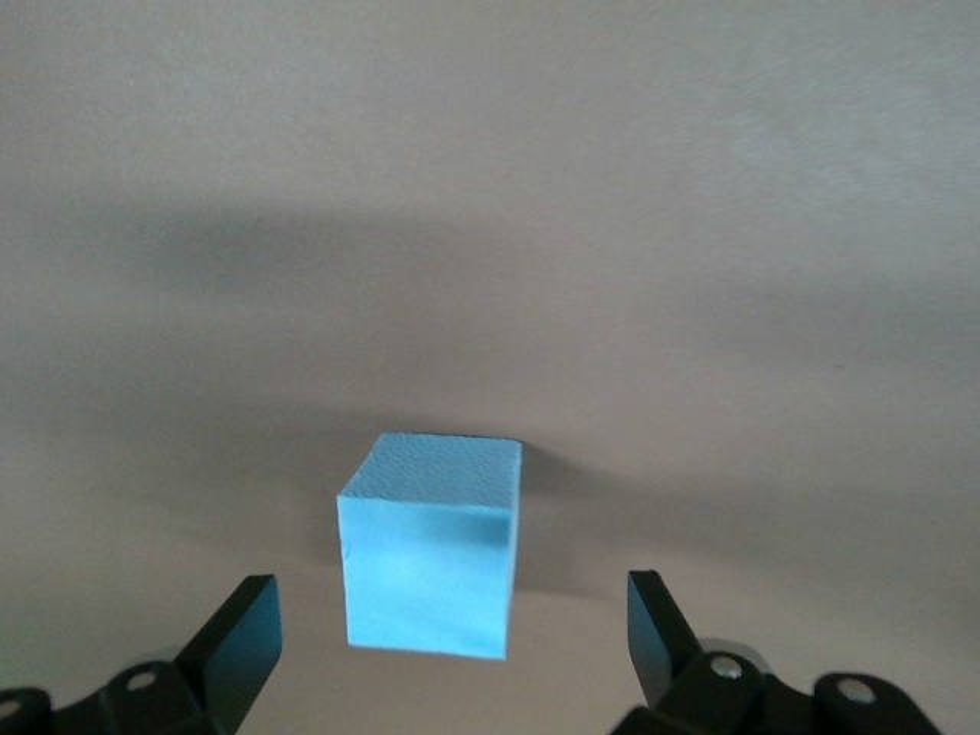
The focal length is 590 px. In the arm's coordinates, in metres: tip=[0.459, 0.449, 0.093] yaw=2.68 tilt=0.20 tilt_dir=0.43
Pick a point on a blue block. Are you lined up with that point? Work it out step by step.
Blue block: pixel (429, 544)
Spot straight below the gripper: (469, 536)
Error right in the image ≈ -0.013 m
Error up in the image ≈ -0.003 m
Image right, in the arm's axes = (cos(yaw), sin(yaw)) = (cos(2.68), sin(2.68)) = (-0.895, 0.445)
Image up, in the arm's axes = (-sin(yaw), cos(yaw)) = (-0.445, -0.895)
Move = error right · image right + error up · image up = -0.013 · (-0.895, 0.445) + (-0.003) · (-0.445, -0.895) = (0.013, -0.003) m
Goal = tip + move = (0.459, 0.449) + (0.013, -0.003) = (0.472, 0.446) m
Distance to move = √(0.013² + (-0.003)²) = 0.013 m
Lined up (within 0.02 m)? 0.013 < 0.02, so yes
